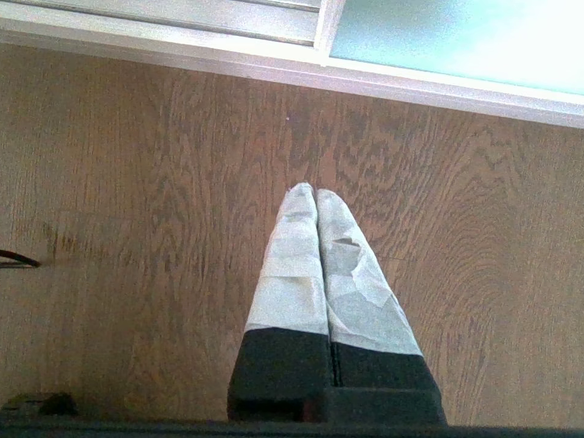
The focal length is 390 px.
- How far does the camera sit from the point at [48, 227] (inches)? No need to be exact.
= 22
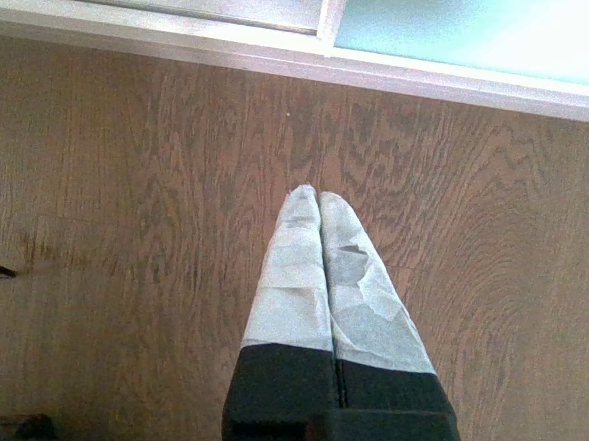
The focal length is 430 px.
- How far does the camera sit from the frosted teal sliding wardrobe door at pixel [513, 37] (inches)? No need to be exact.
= 15
